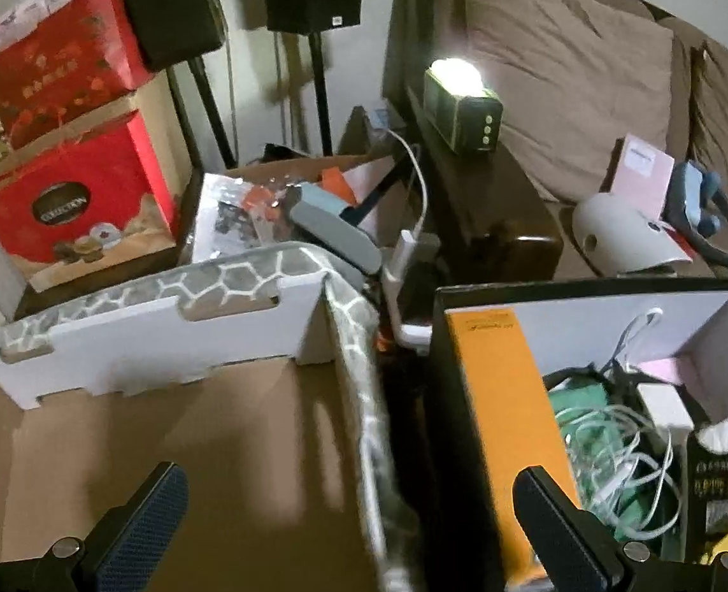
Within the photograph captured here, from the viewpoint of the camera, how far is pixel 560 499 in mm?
75

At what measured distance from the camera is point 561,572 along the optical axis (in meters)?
0.063

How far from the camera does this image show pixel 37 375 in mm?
168

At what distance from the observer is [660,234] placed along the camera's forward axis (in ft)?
0.949

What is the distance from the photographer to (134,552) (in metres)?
0.058

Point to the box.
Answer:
(209, 503)

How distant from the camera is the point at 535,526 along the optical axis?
0.080 meters

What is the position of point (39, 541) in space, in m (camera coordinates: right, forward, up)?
(-0.184, 0.123, -0.128)

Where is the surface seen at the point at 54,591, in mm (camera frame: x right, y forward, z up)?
(-55, 35, -49)

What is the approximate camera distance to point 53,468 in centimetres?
15.4

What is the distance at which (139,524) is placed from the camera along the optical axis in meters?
0.064
